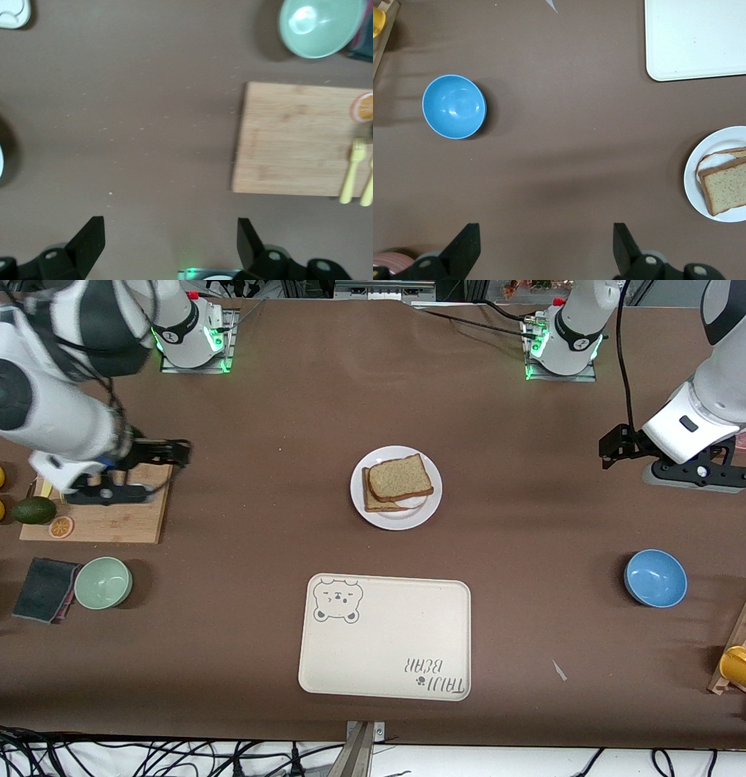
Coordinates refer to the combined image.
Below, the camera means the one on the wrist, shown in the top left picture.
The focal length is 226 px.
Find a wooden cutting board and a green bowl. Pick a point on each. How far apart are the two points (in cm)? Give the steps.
Wooden cutting board: at (291, 140), depth ≈ 45.1 cm
Green bowl: at (320, 23), depth ≈ 37.3 cm
Offset in the image plane ≈ 19.6 cm
Depth offset = 45.1 - 37.3 = 7.8 cm
Total distance = sqrt(offset in the image plane^2 + depth offset^2) = sqrt(19.6^2 + 7.8^2) = 21.1 cm
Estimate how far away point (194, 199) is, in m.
0.52
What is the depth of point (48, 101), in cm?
43.3
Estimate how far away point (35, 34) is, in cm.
39.0
